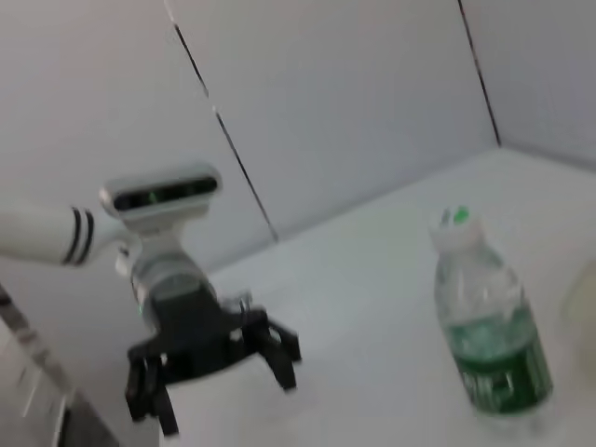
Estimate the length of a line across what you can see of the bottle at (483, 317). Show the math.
Actual size ≈ 5.7 cm
Edges: (443, 332), (527, 302)
Size in the image = sqrt((527 - 443)^2 + (332 - 302)^2) = 89 px
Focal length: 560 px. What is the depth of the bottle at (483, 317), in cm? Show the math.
Depth = focal length * actual size / size in the image = 560 * 5.7 / 89 = 35.9 cm
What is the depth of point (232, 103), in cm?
84.3
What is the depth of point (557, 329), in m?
0.492
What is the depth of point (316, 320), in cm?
65.7
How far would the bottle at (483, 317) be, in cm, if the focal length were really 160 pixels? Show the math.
Depth = focal length * actual size / size in the image = 160 * 5.7 / 89 = 10.2 cm
